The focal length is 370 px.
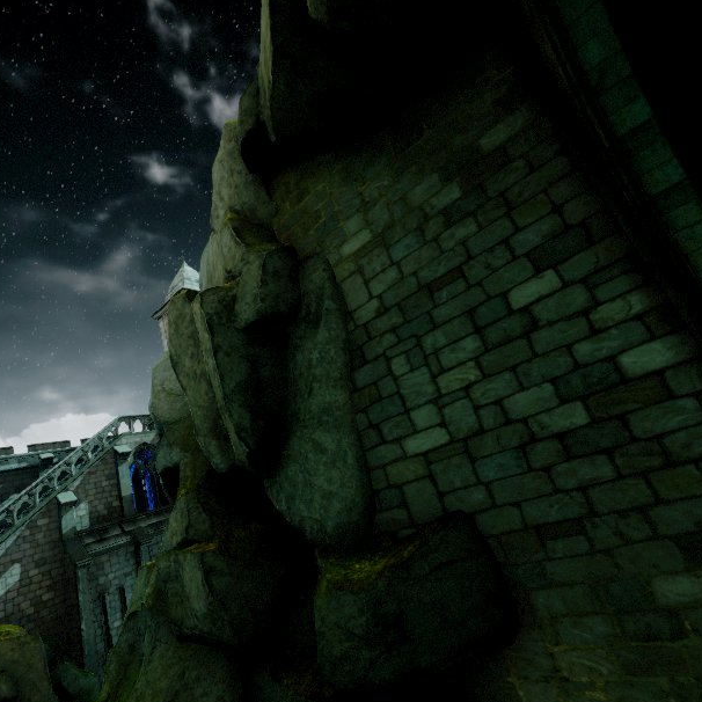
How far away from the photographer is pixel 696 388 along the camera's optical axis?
5252mm

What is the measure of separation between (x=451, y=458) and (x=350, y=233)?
220 inches

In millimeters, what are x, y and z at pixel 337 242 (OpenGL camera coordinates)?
(-325, 2696, -9180)

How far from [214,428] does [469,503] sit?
655 cm

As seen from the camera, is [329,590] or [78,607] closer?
[329,590]

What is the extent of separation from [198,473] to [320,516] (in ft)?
15.9

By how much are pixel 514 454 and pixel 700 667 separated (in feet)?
11.4

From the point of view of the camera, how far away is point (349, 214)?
9.02 metres

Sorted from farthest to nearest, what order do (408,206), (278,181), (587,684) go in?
(278,181), (408,206), (587,684)

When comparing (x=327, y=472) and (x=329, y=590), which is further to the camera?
(x=327, y=472)

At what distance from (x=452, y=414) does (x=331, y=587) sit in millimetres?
3870

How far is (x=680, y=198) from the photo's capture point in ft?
16.2

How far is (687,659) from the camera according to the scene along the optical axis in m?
5.14

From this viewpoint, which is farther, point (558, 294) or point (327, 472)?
point (327, 472)

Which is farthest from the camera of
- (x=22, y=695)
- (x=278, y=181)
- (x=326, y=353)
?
(x=22, y=695)

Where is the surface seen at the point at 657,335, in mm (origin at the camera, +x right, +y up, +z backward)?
(4620, 241, -5539)

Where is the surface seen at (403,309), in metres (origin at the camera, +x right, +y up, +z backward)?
(1.15, 0.90, -8.01)

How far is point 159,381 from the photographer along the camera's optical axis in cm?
1726

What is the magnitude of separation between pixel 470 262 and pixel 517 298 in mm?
1159

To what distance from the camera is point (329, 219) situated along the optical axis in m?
9.38

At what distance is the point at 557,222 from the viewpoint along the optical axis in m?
6.41

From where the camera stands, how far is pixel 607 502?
5763mm

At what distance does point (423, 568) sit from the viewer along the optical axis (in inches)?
257
